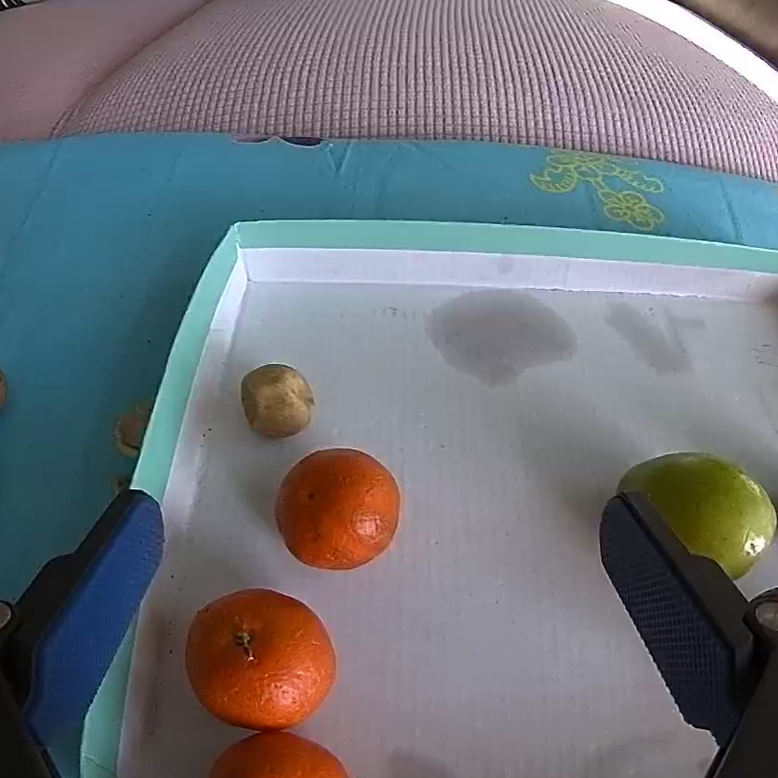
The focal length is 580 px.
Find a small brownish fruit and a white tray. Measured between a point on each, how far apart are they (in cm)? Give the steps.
Small brownish fruit: at (276, 400), depth ≈ 18.3 cm
White tray: at (184, 369), depth ≈ 18.9 cm
Difference in the image plane ≈ 3.5 cm
Depth difference = 18.9 - 18.3 = 0.6 cm
Distance = sqrt(difference in the image plane^2 + depth difference^2) = sqrt(3.5^2 + 0.6^2) = 3.6 cm
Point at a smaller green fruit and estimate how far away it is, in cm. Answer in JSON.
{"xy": [705, 509], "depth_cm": 14.1}
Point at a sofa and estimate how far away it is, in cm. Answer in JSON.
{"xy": [428, 67], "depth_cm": 39.6}
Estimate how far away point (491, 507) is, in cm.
17.8
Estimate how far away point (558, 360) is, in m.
0.219
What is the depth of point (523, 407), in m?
0.204
